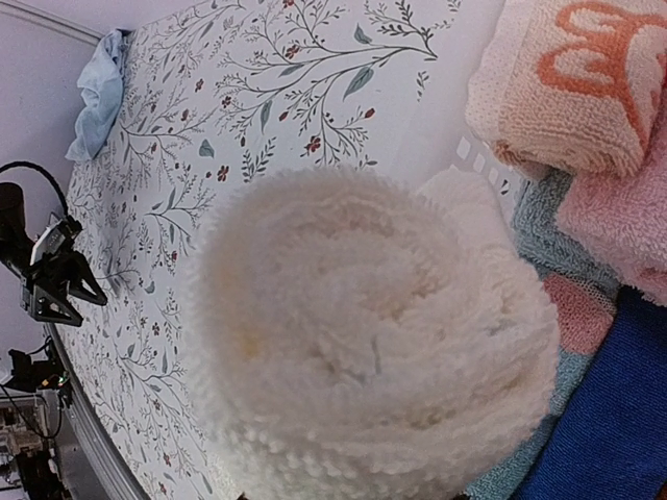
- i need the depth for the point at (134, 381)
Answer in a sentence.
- The distance between the camera and the point at (134, 381) comes out to 399 mm.
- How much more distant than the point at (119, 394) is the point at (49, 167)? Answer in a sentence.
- How much farther the point at (49, 167) is than the point at (119, 394) from the camera: 232 mm.
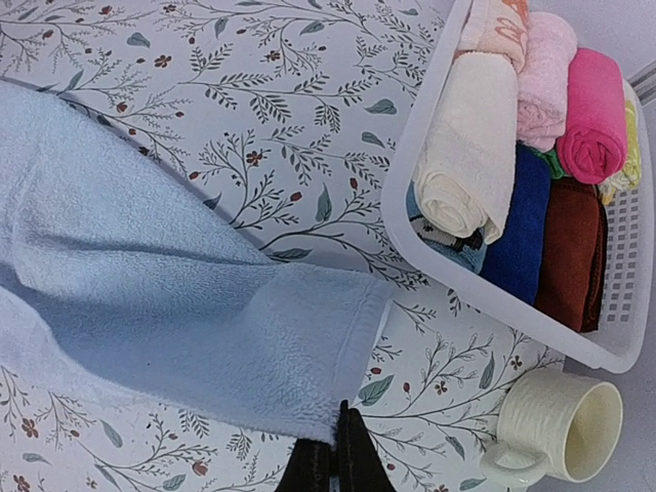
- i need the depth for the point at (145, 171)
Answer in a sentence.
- The distance between the camera and the point at (145, 171) comes out to 247 mm.
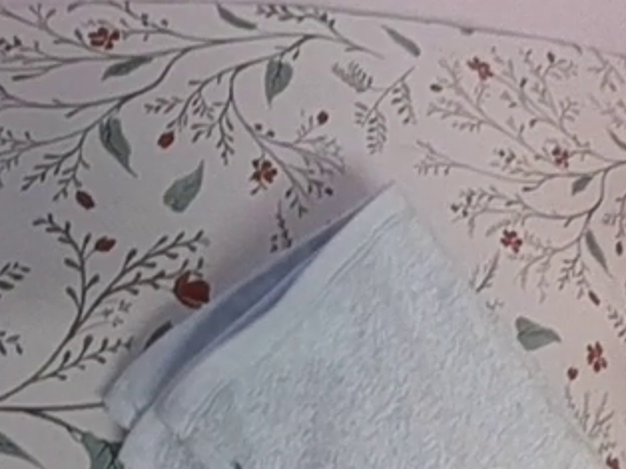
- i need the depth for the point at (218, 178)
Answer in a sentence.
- The distance between the camera and the point at (218, 178) comes out to 318 mm.
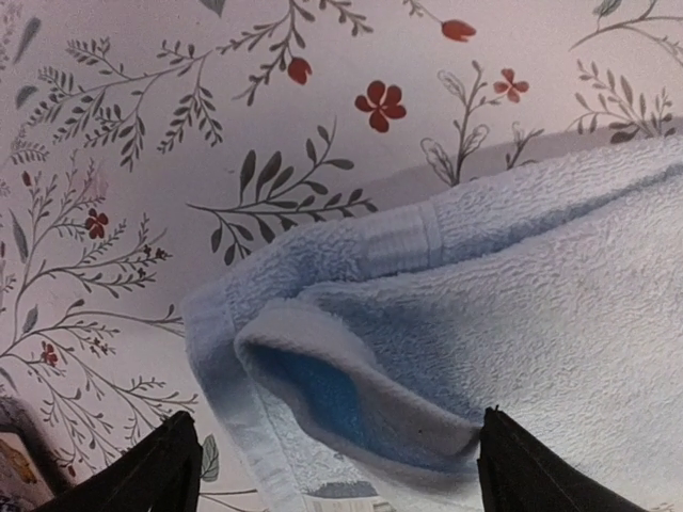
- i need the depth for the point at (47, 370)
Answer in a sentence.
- The distance between the camera and the point at (47, 370) comes out to 156 mm.
